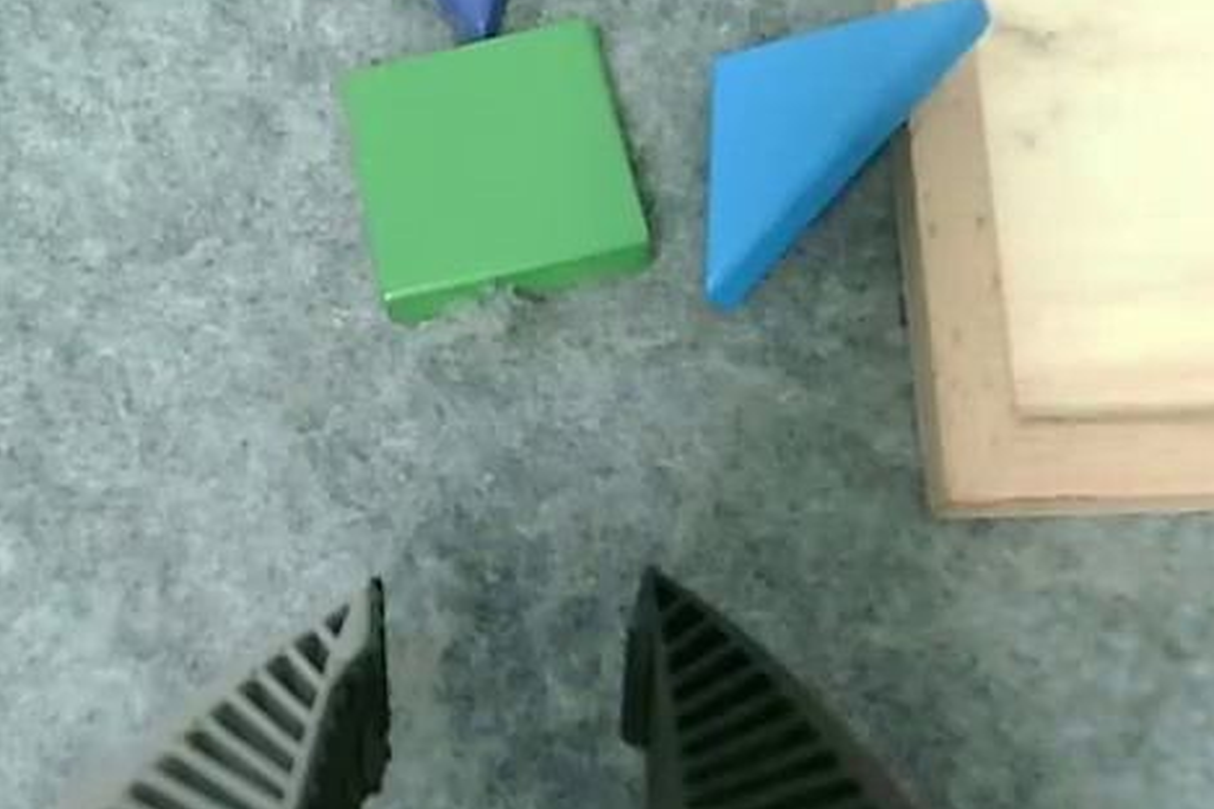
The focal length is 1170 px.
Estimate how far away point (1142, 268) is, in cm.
15.2
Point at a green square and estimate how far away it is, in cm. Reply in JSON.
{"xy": [491, 149], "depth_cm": 15.5}
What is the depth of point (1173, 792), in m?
0.14
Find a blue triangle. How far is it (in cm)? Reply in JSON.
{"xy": [808, 105], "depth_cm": 14.7}
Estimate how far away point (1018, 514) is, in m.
0.15
